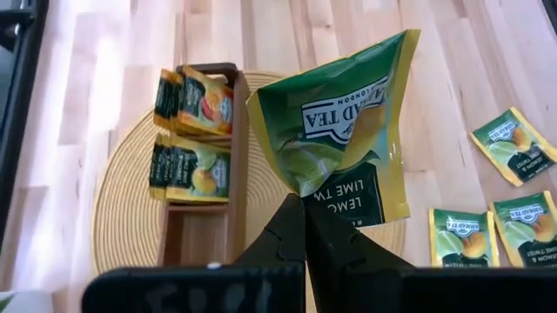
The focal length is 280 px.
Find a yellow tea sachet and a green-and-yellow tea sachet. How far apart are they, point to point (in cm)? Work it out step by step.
Yellow tea sachet: pixel (520, 153), depth ≈ 31.5 cm
Green-and-yellow tea sachet: pixel (463, 242), depth ≈ 29.7 cm
Difference in the image plane ≈ 12.2 cm
Depth difference = 31.5 − 29.7 = 1.8 cm
Straight-line distance = √(difference in the image plane² + depth difference²) = √(12.2² + 1.8²) = 12.3 cm
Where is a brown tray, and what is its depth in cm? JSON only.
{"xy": [204, 229], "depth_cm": 31.1}
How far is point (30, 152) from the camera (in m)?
0.382
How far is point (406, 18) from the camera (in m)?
0.382
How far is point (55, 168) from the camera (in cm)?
37.2
